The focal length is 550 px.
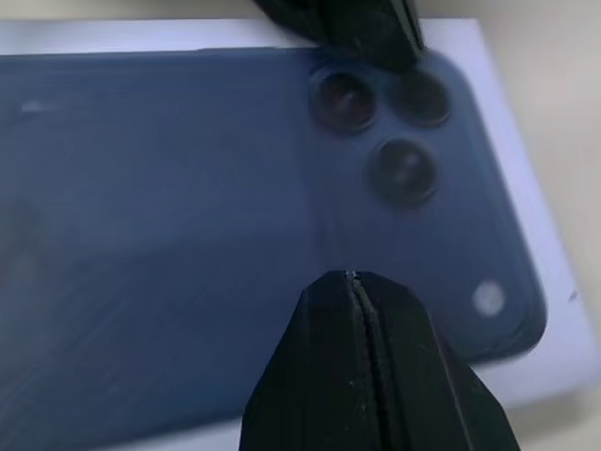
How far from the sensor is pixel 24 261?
93mm

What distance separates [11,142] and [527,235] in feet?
0.374

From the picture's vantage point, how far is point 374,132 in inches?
4.91

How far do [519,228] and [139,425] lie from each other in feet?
0.313

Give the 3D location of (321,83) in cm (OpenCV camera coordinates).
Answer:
(0.5, -3.3, 12.7)

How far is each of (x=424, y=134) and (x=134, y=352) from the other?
0.265 feet

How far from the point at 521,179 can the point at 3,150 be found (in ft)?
0.382

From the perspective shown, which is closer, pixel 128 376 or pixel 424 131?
pixel 128 376

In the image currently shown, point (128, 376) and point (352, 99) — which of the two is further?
point (352, 99)

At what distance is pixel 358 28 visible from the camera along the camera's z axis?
0.130 meters

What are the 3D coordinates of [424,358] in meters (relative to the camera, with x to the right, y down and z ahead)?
(0.016, 0.017, 0.068)

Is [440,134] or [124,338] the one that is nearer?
[124,338]

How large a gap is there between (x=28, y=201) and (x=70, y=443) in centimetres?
4.3

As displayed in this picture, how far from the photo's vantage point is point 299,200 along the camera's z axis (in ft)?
0.372

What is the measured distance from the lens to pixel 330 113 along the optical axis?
0.405 feet

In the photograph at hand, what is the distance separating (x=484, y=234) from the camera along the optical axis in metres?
0.123

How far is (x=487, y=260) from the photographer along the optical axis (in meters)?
0.120

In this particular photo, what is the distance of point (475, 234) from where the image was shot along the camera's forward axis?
0.399 feet

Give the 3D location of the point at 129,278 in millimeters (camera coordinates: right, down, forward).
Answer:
(-30, 9, 95)

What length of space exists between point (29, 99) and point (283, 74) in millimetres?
53

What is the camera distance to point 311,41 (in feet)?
0.436
